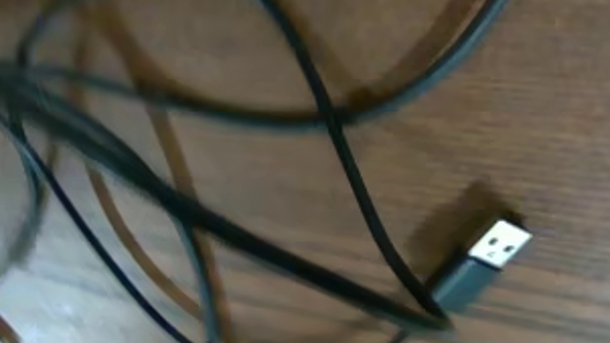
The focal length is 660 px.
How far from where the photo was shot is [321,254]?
0.19 meters

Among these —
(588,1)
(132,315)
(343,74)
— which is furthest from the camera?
(132,315)

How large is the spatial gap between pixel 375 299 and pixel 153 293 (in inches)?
2.95

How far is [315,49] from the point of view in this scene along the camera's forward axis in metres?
0.17

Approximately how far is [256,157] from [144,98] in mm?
38

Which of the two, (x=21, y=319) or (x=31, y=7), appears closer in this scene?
(x=31, y=7)

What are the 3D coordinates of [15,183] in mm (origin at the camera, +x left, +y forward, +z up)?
(98, 219, -4)

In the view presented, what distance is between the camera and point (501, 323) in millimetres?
180

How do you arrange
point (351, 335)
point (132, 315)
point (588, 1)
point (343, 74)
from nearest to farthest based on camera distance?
point (588, 1) < point (343, 74) < point (351, 335) < point (132, 315)

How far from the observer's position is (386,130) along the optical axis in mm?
176

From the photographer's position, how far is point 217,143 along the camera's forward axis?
0.628 ft

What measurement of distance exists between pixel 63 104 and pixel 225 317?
84 millimetres

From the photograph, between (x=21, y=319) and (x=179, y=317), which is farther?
(x=21, y=319)

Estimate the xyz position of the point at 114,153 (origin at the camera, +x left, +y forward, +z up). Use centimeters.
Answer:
(5.9, 20.3, 0.5)

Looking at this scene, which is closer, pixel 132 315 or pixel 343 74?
pixel 343 74

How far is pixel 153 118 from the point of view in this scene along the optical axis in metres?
0.20

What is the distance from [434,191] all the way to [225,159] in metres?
0.06

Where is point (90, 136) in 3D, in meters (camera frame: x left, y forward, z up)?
(0.067, 0.204, 0.011)

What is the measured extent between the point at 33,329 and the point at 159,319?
5.6cm

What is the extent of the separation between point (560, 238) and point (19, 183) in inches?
6.66

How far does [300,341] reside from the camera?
202mm

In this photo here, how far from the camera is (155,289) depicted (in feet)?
0.70

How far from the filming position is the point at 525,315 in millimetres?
177
